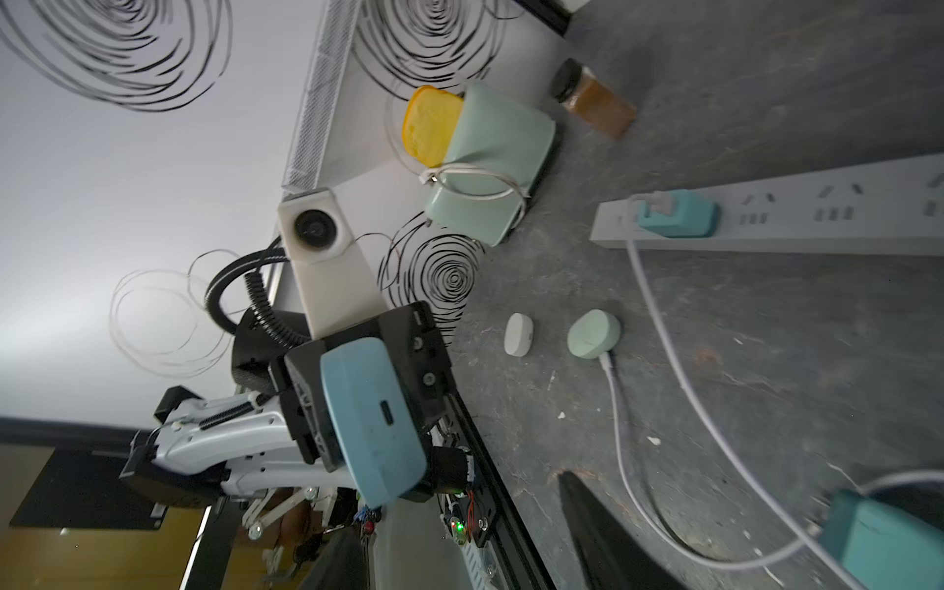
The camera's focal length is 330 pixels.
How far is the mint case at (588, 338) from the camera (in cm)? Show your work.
Real size ~ 6.3 cm
Edge pixels: (571, 353), (615, 317)
Apparent size = sqrt((615 - 571)**2 + (353 - 317)**2) = 57 px
Depth = focal length * real size / apparent size = 330 * 6.3 / 57 = 36.5 cm
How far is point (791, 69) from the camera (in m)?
0.282
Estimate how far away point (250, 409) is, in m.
0.348
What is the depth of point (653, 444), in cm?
30.3
